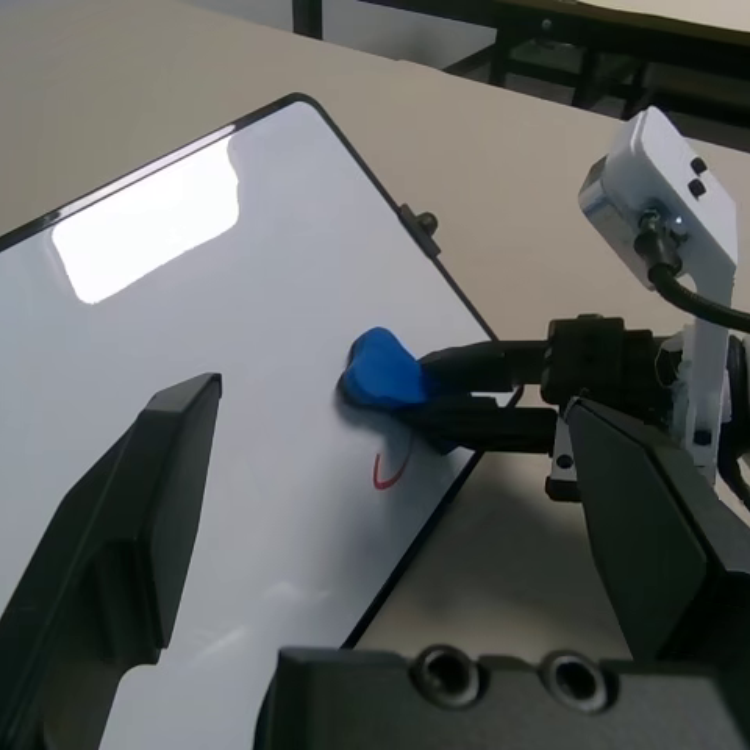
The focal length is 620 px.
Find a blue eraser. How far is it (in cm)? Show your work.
Position in the image: (383, 378)
Endpoints: (352, 348), (410, 406)
Size in pixels = √((410 − 352)² + (406 − 348)²) = 82 px
Real size ≈ 4.1 cm
Distance = focal length × real size ÷ size in pixels = 620 × 4.1 ÷ 82 = 31.0 cm
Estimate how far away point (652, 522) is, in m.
0.09
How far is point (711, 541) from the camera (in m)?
0.08
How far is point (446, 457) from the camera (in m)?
0.33
